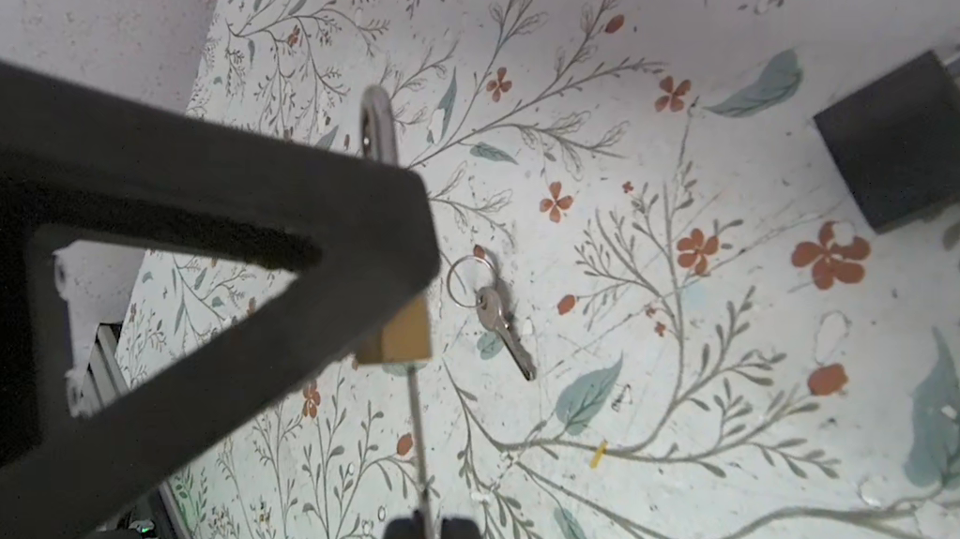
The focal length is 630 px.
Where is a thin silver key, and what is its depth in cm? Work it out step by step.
Position in the image: (494, 312)
Edge pixels: (482, 287), (519, 370)
Apparent size = sqrt((519 - 482)^2 + (370 - 287)^2) = 91 px
True size: about 3.2 cm
Distance = focal length * true size / apparent size = 630 * 3.2 / 91 = 22.2 cm
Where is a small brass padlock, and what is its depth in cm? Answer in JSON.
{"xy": [400, 343], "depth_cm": 8.8}
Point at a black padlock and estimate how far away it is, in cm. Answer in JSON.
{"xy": [913, 148], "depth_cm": 14.4}
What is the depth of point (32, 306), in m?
0.097
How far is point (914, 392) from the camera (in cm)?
14.4
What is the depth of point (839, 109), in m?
0.159
